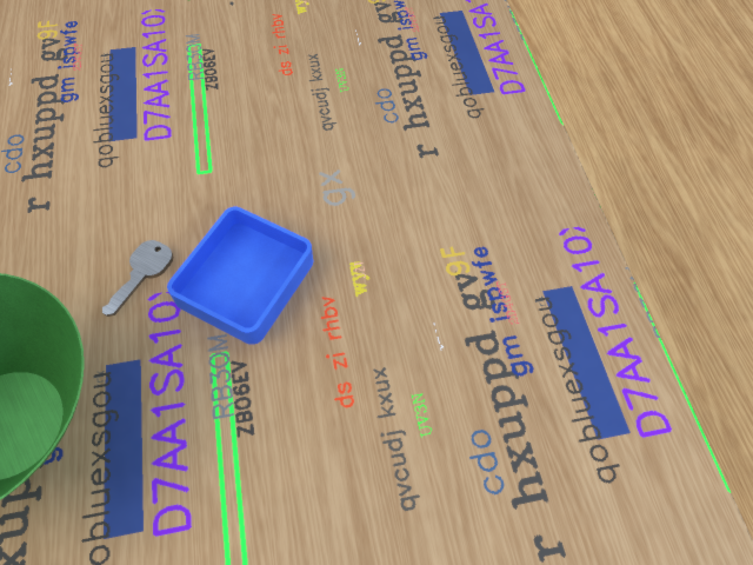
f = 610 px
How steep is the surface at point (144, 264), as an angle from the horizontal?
Approx. 0 deg
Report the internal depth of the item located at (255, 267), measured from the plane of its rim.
Approx. 1.5 centimetres
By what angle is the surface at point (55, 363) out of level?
Approx. 59 deg
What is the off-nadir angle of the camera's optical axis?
Approx. 29 deg
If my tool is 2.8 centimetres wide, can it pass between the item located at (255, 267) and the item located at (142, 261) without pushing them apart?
No
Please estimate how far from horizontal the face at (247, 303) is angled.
Approx. 0 deg
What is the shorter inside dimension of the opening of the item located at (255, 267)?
Approx. 5.7 centimetres
